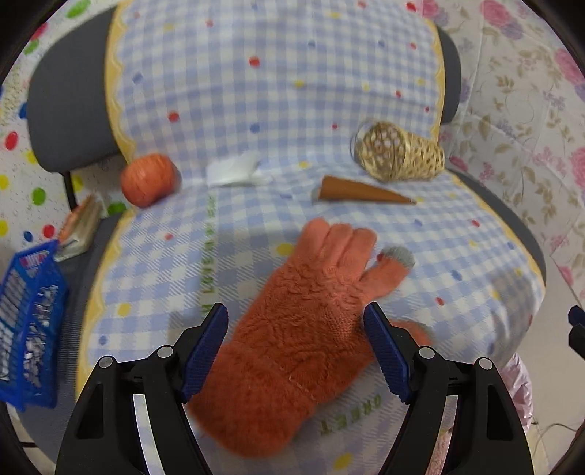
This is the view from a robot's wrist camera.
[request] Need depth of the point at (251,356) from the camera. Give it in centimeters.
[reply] About 11.5 centimeters.
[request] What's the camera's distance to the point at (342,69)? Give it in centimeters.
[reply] About 25.5 centimeters.
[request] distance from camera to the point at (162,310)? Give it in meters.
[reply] About 0.153 meters.
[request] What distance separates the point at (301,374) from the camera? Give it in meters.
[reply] About 0.110 meters.
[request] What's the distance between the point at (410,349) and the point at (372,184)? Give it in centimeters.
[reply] About 26.7 centimeters.
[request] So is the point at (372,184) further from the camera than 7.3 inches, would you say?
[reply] Yes.
